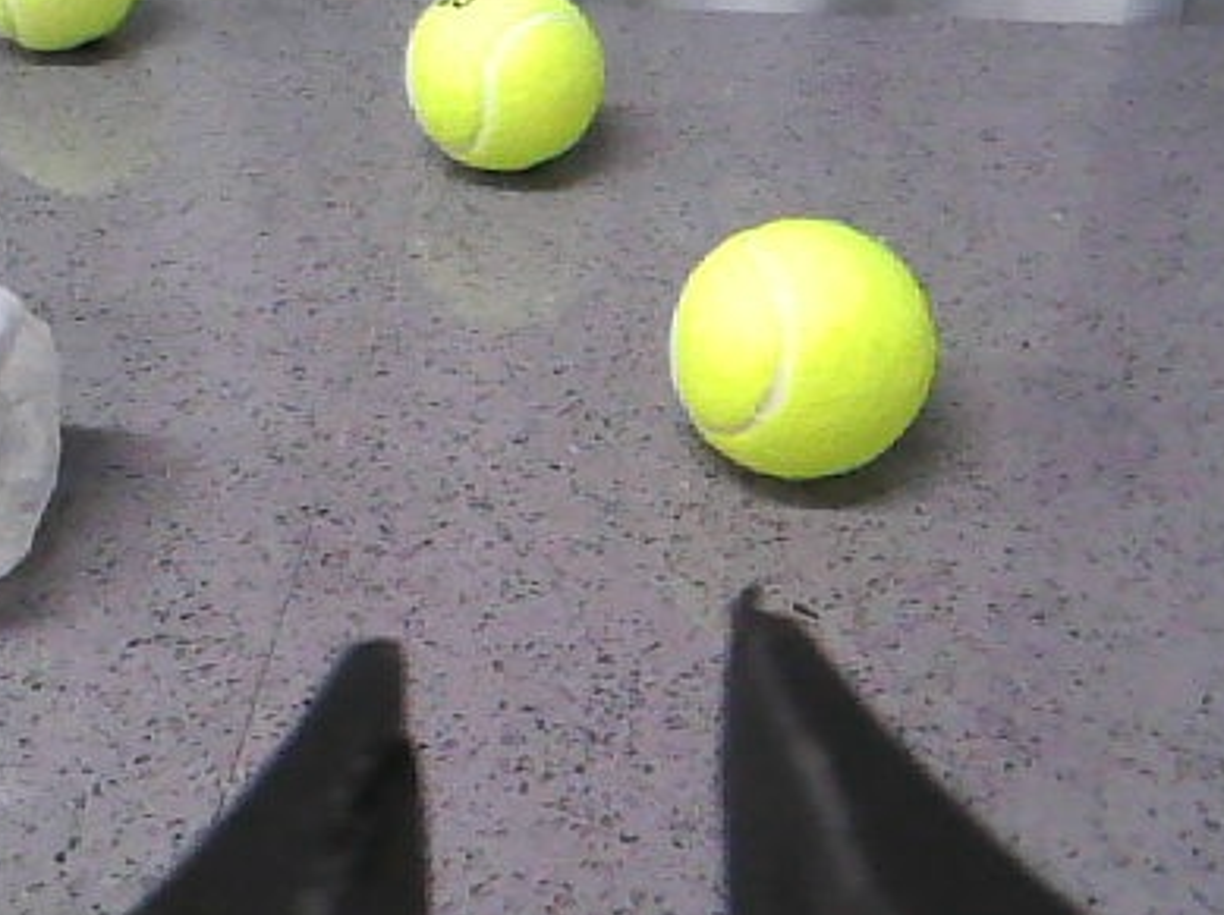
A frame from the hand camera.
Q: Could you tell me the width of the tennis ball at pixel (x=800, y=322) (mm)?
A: 65 mm
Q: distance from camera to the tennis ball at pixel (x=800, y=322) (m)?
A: 0.370 m
